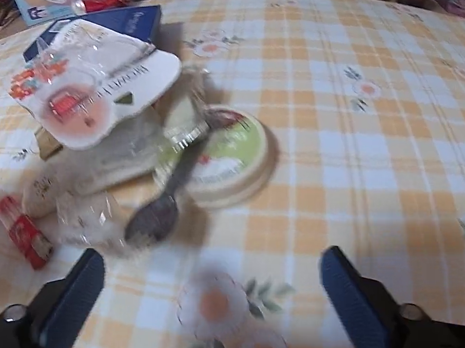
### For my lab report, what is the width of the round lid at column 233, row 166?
4.7 cm

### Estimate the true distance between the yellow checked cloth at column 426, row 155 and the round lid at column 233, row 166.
15.6 cm

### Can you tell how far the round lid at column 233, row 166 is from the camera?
19.1 cm

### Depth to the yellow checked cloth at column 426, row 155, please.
19.5 cm

